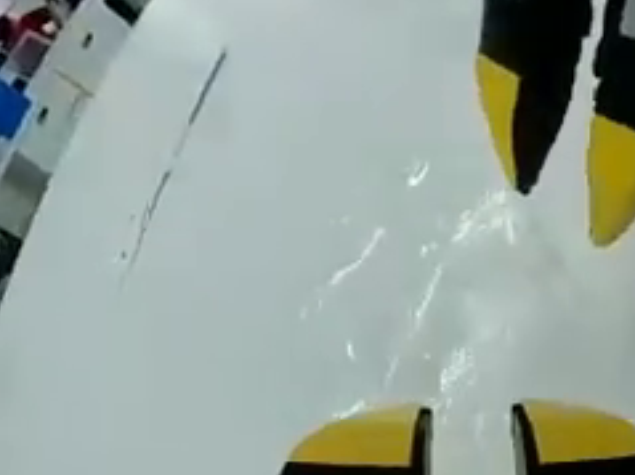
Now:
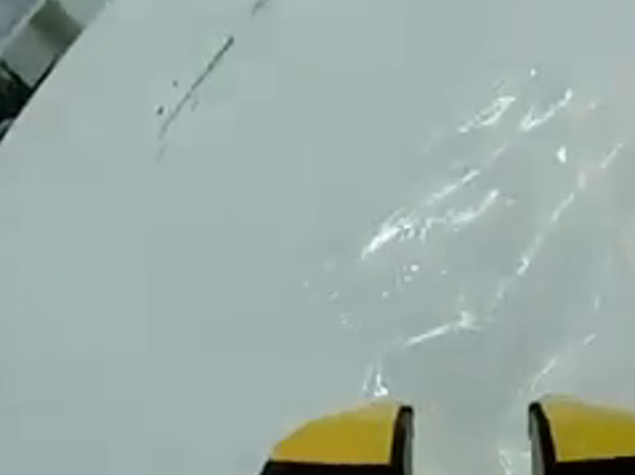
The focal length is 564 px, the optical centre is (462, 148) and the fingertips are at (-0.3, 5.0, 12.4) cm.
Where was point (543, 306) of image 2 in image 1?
[441, 355]
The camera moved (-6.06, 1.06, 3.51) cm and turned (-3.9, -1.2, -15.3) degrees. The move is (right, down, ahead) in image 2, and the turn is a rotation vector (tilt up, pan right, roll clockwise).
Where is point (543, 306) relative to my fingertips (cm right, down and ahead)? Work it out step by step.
In image 1: (441, 355)
Lens distortion: small
Corrected for the turn = (441, 355) rotated by (3.9, 1.2, 15.3) degrees = (405, 302)
Shift in x = 405 − 543 = -138 px
Pixels from centre = 405 − 462 = -57 px
Depth = (focal length × move right − pixels from centre × move ahead) ÷ shift = (564 × (-6.06) − (-57) × 3.51) ÷ (-138) = (-3417.84 − (-200.07)) ÷ (-138) = -3217.77 ÷ (-138) = 23.3 cm
Right of the camera ≈ 3.5 cm
Down from the camera ≈ 6.8 cm
From the fingertips = (right, down, depth) − fingertips = (3.5, 6.8, 23.3) − (-0.3, 5.0, 12.4) = (3.8, 1.8, 10.9) cm
Between the fingers? no
